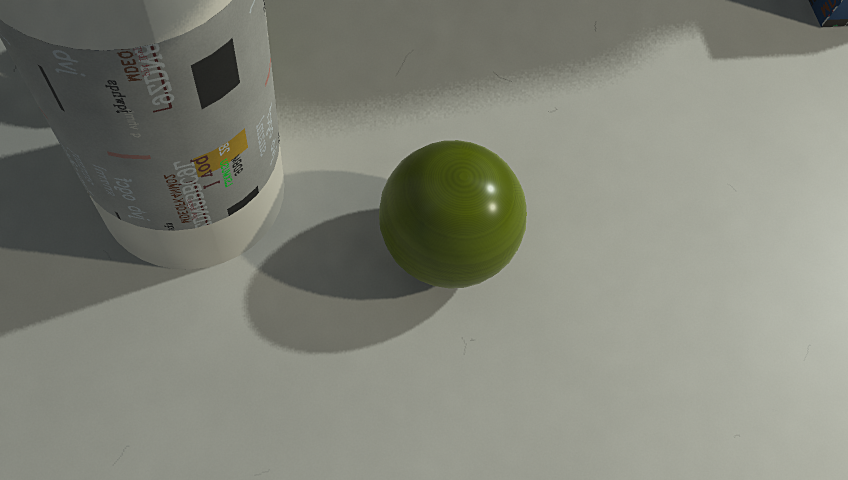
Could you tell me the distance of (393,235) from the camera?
0.336m

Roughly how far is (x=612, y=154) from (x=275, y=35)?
195mm

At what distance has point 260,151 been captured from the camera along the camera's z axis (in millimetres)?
319

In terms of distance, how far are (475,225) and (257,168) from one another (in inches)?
3.69

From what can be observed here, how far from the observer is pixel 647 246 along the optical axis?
1.298 feet

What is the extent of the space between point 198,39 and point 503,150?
207 mm

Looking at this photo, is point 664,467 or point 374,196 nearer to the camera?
point 664,467

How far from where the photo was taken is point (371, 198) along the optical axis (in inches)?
15.41

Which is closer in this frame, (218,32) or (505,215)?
(218,32)

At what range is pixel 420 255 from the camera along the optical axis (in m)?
0.330

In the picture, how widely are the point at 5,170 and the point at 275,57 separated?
0.146m

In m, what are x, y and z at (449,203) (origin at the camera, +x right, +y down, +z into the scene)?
(0.010, -0.015, 0.321)

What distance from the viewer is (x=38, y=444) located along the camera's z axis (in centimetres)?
32.3

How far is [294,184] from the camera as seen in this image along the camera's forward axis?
39.0cm

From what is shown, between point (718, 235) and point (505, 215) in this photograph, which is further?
point (718, 235)

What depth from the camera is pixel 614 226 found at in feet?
1.308

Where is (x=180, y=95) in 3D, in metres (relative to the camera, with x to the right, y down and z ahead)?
(-0.079, -0.047, 0.254)
